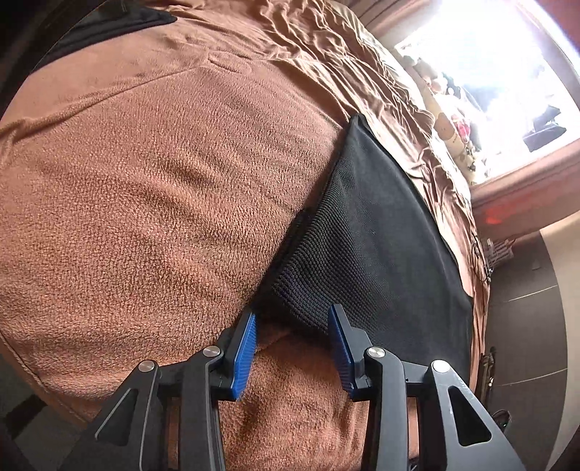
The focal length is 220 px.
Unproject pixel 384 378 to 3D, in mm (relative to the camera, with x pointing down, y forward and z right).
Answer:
(41, 60, 30)

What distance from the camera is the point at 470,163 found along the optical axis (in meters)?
1.155

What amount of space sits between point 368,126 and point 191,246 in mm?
319

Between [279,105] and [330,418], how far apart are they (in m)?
0.271

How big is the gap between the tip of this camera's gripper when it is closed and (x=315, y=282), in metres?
0.022

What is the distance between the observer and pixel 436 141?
975 millimetres

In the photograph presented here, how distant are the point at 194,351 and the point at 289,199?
117 mm

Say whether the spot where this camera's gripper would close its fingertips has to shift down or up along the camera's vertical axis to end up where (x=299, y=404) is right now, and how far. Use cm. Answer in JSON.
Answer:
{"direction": "down", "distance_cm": 5.8}

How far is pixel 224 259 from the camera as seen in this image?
0.113 metres

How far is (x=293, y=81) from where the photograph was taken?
0.763 feet

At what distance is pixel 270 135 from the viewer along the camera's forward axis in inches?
6.58

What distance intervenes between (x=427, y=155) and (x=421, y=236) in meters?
0.451

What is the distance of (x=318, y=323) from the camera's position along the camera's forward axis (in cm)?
12.4

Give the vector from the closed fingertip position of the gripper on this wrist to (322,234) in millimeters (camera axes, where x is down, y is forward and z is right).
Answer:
(-46, 16, 21)

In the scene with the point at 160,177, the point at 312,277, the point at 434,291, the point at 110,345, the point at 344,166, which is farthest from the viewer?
the point at 434,291

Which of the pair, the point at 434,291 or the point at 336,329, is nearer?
the point at 336,329

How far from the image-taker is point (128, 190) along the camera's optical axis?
87mm

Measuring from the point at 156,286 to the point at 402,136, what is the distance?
61.8 cm

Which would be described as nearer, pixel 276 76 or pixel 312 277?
pixel 312 277

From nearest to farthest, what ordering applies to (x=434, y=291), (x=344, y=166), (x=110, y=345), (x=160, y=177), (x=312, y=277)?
1. (x=110, y=345)
2. (x=160, y=177)
3. (x=312, y=277)
4. (x=344, y=166)
5. (x=434, y=291)

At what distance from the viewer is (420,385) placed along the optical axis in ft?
0.198

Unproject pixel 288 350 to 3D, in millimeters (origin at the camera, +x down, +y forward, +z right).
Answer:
(58, 123, -2)

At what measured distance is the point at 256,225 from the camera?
0.133 metres

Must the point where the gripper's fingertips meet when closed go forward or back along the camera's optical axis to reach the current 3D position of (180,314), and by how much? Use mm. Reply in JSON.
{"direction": "back", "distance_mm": 42}

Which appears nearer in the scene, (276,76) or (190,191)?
(190,191)

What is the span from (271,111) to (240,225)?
125 mm

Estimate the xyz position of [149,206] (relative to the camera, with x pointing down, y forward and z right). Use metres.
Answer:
(-0.023, 0.095, -0.072)
